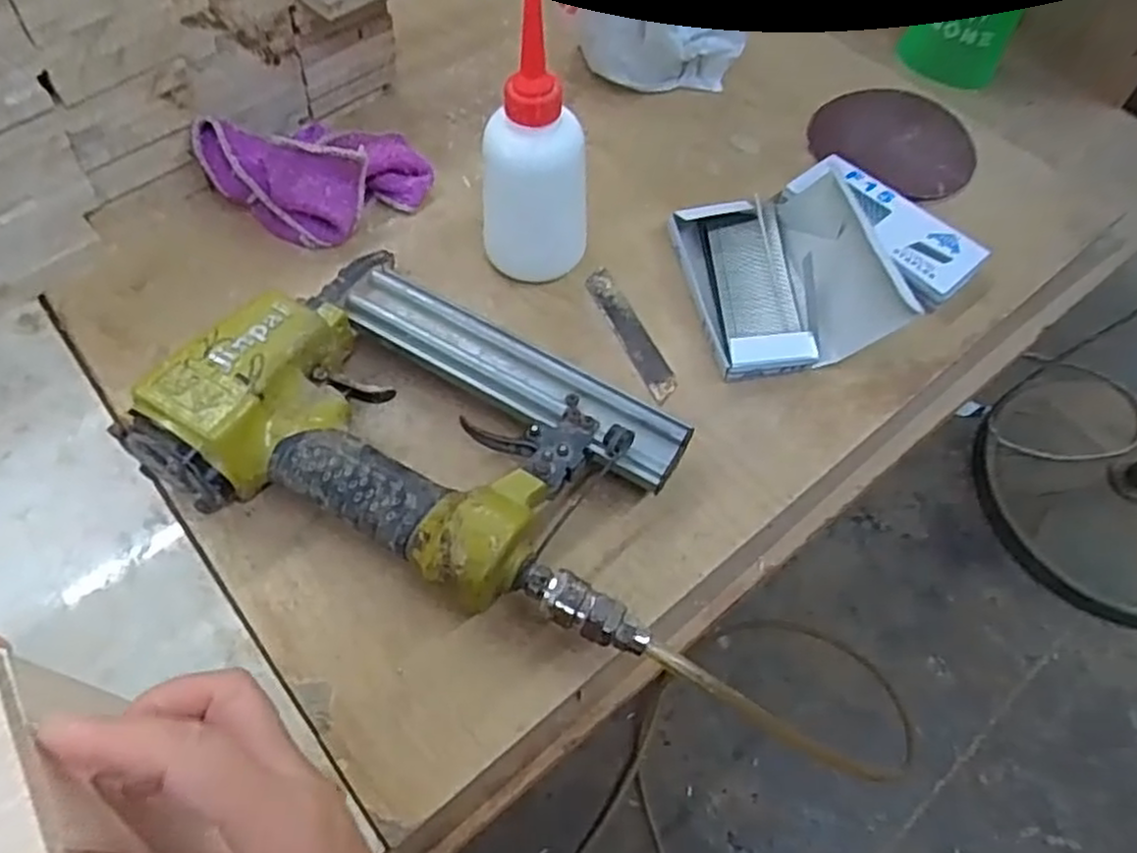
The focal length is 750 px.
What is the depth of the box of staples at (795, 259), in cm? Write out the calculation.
Opposite edges: (708, 337), (896, 265)
True size ≈ 12.4 cm
Apparent size = √((896 − 708)² + (337 − 265)²) = 201 px
Depth = focal length × true size / apparent size = 750 × 12.4 / 201 = 46.3 cm
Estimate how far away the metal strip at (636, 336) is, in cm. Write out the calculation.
Opposite edges: (592, 272), (669, 395)
True size ≈ 8.8 cm
Apparent size = √((669 − 592)² + (395 − 272)²) = 145 px
Depth = focal length × true size / apparent size = 750 × 8.8 / 145 = 45.5 cm
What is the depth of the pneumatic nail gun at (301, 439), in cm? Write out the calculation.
Opposite edges: (120, 442), (646, 633)
True size ≈ 28.1 cm
Apparent size = √((646 − 120)² + (633 − 442)²) = 560 px
Depth = focal length × true size / apparent size = 750 × 28.1 / 560 = 37.6 cm
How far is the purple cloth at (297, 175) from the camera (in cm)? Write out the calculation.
Opposite edges: (197, 158), (434, 172)
True size ≈ 15.2 cm
Apparent size = √((434 − 197)² + (172 − 158)²) = 237 px
Depth = focal length × true size / apparent size = 750 × 15.2 / 237 = 48.1 cm
